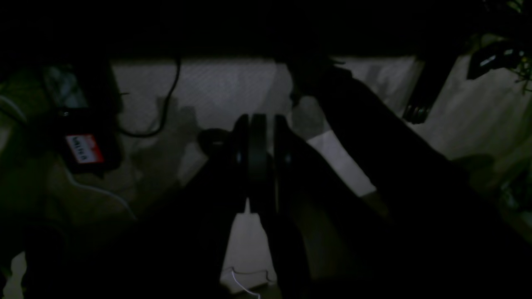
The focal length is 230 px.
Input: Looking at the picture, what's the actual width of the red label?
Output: approx. 44 mm
